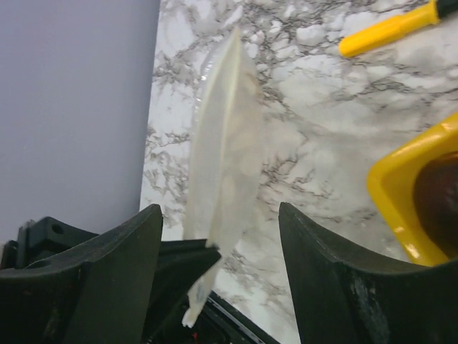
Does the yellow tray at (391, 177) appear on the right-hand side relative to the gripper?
Yep.

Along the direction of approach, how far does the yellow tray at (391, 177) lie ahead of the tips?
4.4 centimetres.

